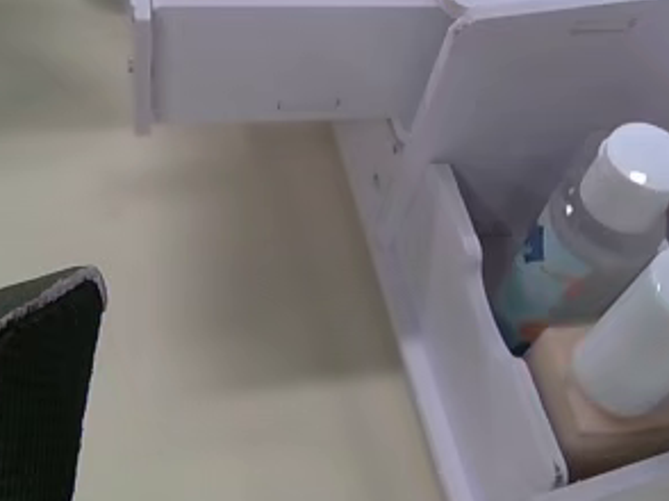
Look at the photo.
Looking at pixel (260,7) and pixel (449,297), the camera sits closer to pixel (260,7).
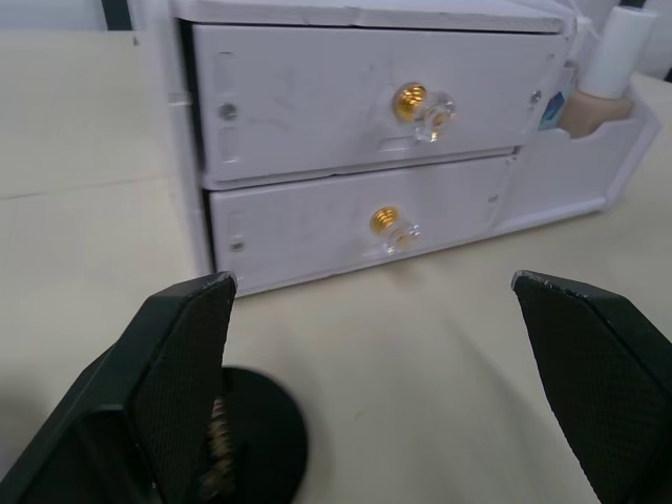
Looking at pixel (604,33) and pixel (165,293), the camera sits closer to pixel (165,293).
